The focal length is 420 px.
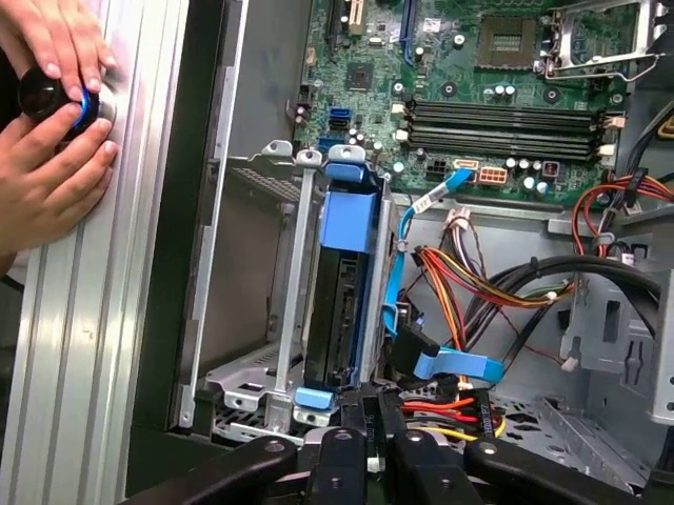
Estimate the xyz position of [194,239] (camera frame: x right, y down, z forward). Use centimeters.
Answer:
(-6.6, -0.8, 19.2)

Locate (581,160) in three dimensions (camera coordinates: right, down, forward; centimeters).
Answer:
(17.9, -7.1, 30.1)

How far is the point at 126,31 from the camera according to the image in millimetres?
400

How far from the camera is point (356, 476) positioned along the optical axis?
0.093m

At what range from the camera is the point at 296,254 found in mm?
201

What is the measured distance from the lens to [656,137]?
0.913 ft

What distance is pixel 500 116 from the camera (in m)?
0.310

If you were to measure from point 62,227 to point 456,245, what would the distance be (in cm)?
36.4

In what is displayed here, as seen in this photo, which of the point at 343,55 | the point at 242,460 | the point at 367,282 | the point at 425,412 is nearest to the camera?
the point at 242,460

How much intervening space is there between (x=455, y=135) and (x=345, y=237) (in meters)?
0.172

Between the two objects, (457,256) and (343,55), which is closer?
(457,256)

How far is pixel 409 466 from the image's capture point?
0.098 m

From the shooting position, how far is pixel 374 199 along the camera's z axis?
197 millimetres

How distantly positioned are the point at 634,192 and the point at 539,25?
0.148m

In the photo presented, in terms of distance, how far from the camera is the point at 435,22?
32.8 cm

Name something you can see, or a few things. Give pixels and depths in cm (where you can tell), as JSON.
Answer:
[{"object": "blue cable", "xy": [422, 199]}, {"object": "metal drive cage", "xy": [275, 316], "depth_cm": 36.0}, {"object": "disk", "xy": [347, 223], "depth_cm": 19.4}]

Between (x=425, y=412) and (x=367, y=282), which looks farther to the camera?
(x=367, y=282)

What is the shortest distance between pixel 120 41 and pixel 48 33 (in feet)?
0.223
